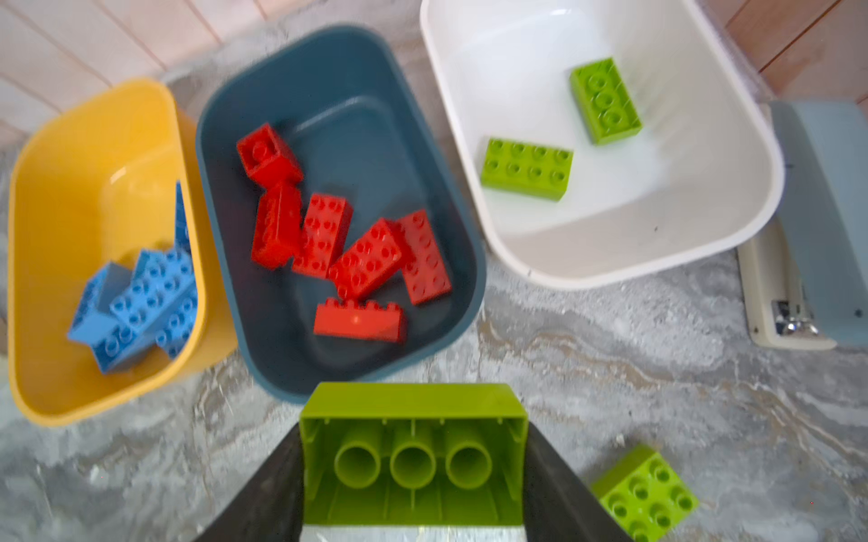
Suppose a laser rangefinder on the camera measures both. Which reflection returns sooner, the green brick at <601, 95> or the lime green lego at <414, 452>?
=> the lime green lego
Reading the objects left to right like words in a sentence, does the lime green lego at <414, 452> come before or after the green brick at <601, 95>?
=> before
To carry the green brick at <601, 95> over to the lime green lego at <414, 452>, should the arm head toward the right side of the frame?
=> no
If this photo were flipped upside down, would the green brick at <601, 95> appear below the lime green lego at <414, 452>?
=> yes
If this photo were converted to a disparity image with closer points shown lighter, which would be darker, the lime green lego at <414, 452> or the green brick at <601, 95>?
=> the green brick
